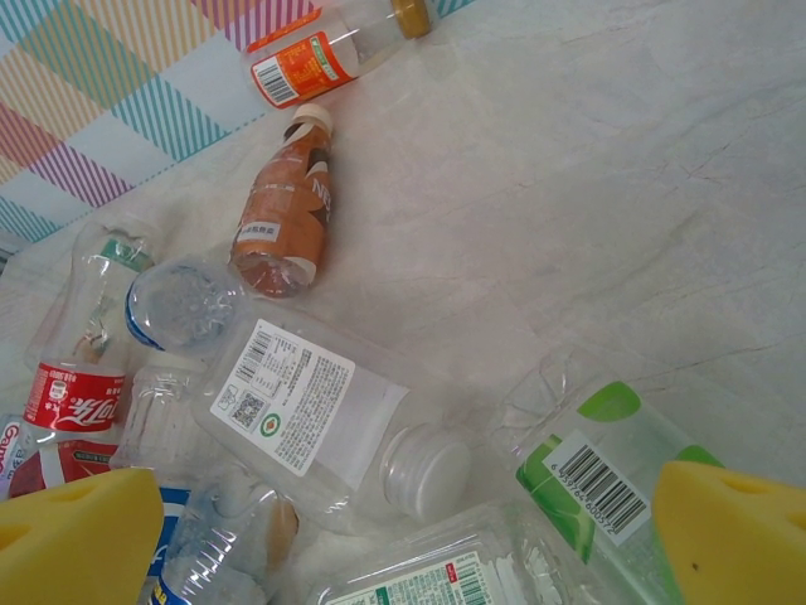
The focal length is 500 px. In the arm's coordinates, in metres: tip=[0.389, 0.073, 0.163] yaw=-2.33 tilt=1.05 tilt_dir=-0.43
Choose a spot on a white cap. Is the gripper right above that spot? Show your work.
White cap: at (426, 459)
Going straight down, the gripper lands at: (549, 528)
Offset right in the image ≈ -0.051 m
Offset up in the image ≈ 0.030 m
Image right, in the arm's axes = (cos(yaw), sin(yaw)) = (cos(-2.33), sin(-2.33)) = (-0.688, -0.725)
Image up, in the arm's axes = (-sin(yaw), cos(yaw)) = (0.725, -0.688)
Move = offset right × image right + offset up × image up = -0.051 × (-0.688, -0.725) + 0.030 × (0.725, -0.688) = (0.057, 0.016) m
Target = tip + move = (0.389, 0.073) + (0.057, 0.016) = (0.446, 0.089) m
Length of the move = √(0.057² + 0.016²) = 0.059 m
Lined up (within 0.02 m)? 0.059 ≥ 0.02, so no
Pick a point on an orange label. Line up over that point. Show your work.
Orange label: at (306, 69)
Going straight down, the gripper lands at: (549, 528)
Offset right in the image ≈ -0.146 m
Offset up in the image ≈ 0.351 m
Image right, in the arm's axes = (cos(yaw), sin(yaw)) = (cos(-2.33), sin(-2.33)) = (-0.688, -0.725)
Image up, in the arm's axes = (-sin(yaw), cos(yaw)) = (0.725, -0.688)
Move = offset right × image right + offset up × image up = -0.146 × (-0.688, -0.725) + 0.351 × (0.725, -0.688) = (0.355, -0.136) m
Target = tip + move = (0.389, 0.073) + (0.355, -0.136) = (0.744, -0.063) m
Length of the move = √(0.355² + (-0.136)²) = 0.380 m
Lined up to begin with (within 0.02 m)? 0.380 ≥ 0.02, so no
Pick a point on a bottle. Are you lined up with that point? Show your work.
Bottle: at (278, 245)
Going straight down, the gripper lands at: (549, 528)
Offset right in the image ≈ -0.143 m
Offset up in the image ≈ 0.170 m
Image right, in the arm's axes = (cos(yaw), sin(yaw)) = (cos(-2.33), sin(-2.33)) = (-0.688, -0.725)
Image up, in the arm's axes = (-sin(yaw), cos(yaw)) = (0.725, -0.688)
Move = offset right × image right + offset up × image up = -0.143 × (-0.688, -0.725) + 0.170 × (0.725, -0.688) = (0.222, -0.013) m
Target = tip + move = (0.389, 0.073) + (0.222, -0.013) = (0.611, 0.060) m
Length of the move = √(0.222² + (-0.013)²) = 0.222 m
Lined up (within 0.02 m)? 0.222 ≥ 0.02, so no
